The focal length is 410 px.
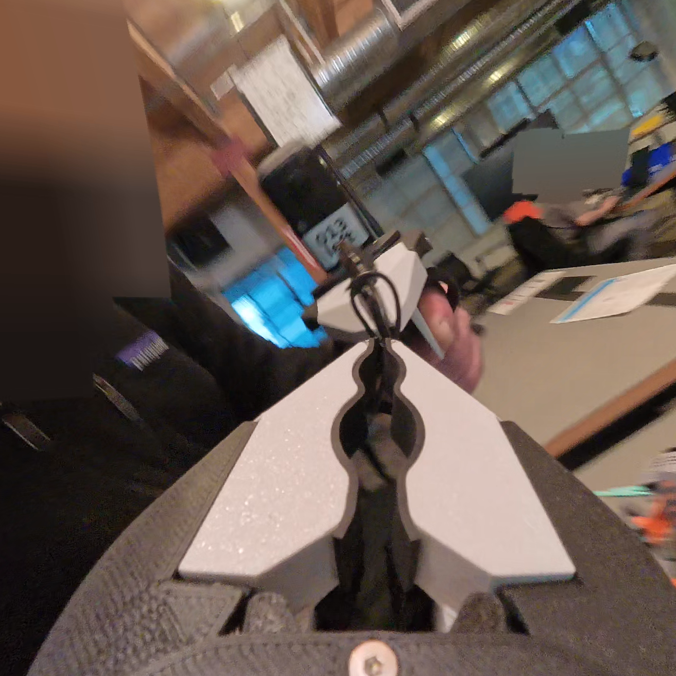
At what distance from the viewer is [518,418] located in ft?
2.627

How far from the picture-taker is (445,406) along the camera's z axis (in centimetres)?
9.6

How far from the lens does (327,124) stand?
5.107ft

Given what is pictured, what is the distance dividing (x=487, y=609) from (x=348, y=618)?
1.430 feet

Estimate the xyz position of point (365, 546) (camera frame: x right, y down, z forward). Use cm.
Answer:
(9.8, 68.3, 127.7)

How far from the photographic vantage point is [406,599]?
0.548 meters

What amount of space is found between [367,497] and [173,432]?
151.4 cm

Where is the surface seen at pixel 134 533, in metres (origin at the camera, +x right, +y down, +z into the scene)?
(-0.033, 0.033, 0.070)

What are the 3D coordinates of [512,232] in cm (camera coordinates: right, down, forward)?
(137.7, -79.2, 318.9)

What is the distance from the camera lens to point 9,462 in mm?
201

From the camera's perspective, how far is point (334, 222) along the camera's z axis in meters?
0.298

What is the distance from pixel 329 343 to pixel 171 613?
38.1 centimetres

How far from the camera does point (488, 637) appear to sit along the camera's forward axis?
47 mm

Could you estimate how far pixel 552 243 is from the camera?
113.28 inches

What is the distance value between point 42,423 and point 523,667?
0.246m

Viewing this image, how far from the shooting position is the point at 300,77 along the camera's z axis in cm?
155.3
